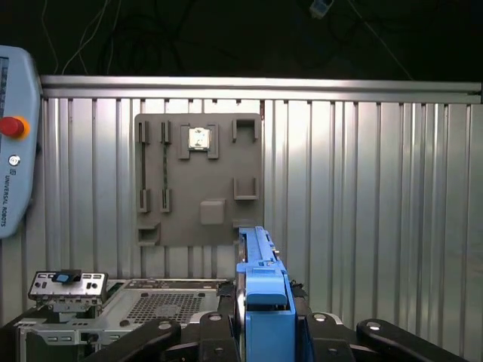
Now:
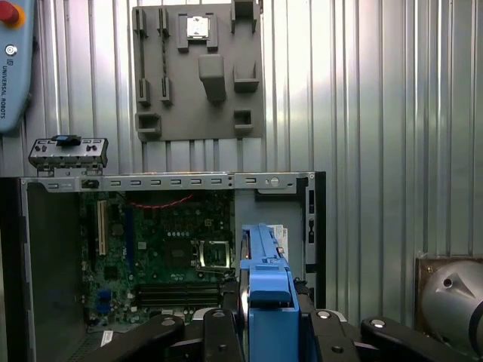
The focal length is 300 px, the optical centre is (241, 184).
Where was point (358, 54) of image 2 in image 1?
[357, 164]
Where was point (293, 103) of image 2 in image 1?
[291, 211]
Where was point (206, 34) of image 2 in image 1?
[207, 145]
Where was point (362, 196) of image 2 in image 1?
[356, 303]
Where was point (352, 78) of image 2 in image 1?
[350, 187]
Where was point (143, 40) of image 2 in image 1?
[144, 148]
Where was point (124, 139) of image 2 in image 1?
[123, 242]
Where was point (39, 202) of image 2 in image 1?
[37, 340]
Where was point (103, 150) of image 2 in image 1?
[102, 287]
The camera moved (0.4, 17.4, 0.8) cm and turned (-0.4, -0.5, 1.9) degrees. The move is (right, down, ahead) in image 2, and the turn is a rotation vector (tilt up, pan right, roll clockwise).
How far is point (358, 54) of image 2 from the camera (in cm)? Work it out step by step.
In image 1: (357, 164)
Lens distortion: small
Corrected for the turn = (357, 164) rotated by (0.4, 0.5, -1.9) degrees = (359, 158)
Parallax in y = 158 − 54 = 104 px
Pixels from centre = 158 − 184 = -26 px
Depth = (focal length × move down − pixels from centre × move ahead) ÷ parallax = (300 × 17.4 − (-26) × 0.8) ÷ 104 = (5220 − (-20.8)) ÷ 104 = 5240.8 ÷ 104 = 50.4 cm
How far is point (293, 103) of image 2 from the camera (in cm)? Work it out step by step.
In image 1: (291, 211)
Lens distortion: small
Corrected for the turn = (291, 211) rotated by (0.4, 0.5, -1.9) degrees = (294, 207)
Parallax in y = 207 − 103 = 104 px
Pixels from centre = 207 − 184 = 23 px
Depth = (focal length × move down − pixels from centre × move ahead) ÷ parallax = (300 × 17.4 − 23 × 0.8) ÷ 104 = (5220 − 18.4) ÷ 104 = 5201.6 ÷ 104 = 50.0 cm
